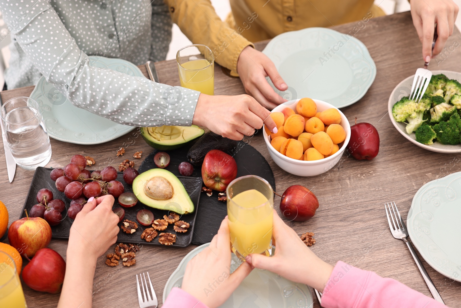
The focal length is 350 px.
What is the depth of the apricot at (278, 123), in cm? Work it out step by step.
Opposite edges: (279, 112), (269, 135)
True size ≈ 7.6 cm
Apparent size = √((279 − 269)² + (135 − 112)²) = 25 px
Distance = focal length × true size ÷ apparent size = 350 × 7.6 ÷ 25 = 106.4 cm
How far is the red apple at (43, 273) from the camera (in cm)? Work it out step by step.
Opposite edges: (43, 248), (43, 291)
True size ≈ 10.0 cm
Apparent size = 291 − 248 = 43 px
Distance = focal length × true size ÷ apparent size = 350 × 10.0 ÷ 43 = 81.4 cm
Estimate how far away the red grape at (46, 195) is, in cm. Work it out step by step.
Opposite edges: (36, 196), (53, 196)
True size ≈ 4.6 cm
Apparent size = 53 − 36 = 17 px
Distance = focal length × true size ÷ apparent size = 350 × 4.6 ÷ 17 = 94.7 cm
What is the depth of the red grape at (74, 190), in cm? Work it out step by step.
Opposite edges: (64, 190), (82, 190)
True size ≈ 4.9 cm
Apparent size = 82 − 64 = 18 px
Distance = focal length × true size ÷ apparent size = 350 × 4.9 ÷ 18 = 95.3 cm
